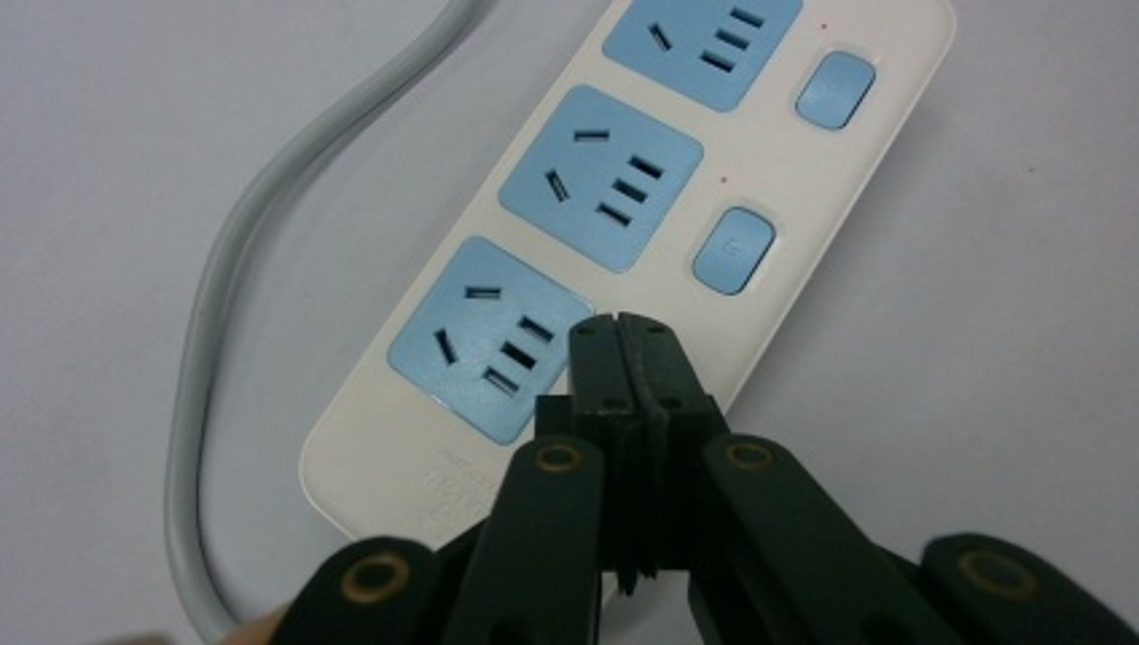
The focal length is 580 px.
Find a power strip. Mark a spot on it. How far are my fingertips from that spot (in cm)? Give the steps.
Where the fingertips would meet: at (622, 356), depth: about 11.2 cm
Power strip: at (662, 202), depth: about 12.3 cm
Ahead = object depth - fingertip depth = 12.3 - 11.2 = 1.1 cm
Right of the fingertips: about 0.9 cm
Down from the fingertips: about -3.2 cm
Total distance = sqrt(ahead^2 + right^2 + down^2) = sqrt(1.1^2 + 0.9^2 + (-3.2)^2) = 3.5 cm
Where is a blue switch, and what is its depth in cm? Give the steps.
Location: (742, 237)
Edge pixels: (709, 287), (757, 215)
Size in pixels = sqrt((757 - 709)^2 + (287 - 215)^2) = 87 px
True size: about 1.8 cm
Distance = focal length * true size / size in pixels = 580 * 1.8 / 87 = 12.0 cm
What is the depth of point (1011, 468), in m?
0.128
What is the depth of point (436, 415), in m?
0.120
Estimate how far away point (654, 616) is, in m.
0.128
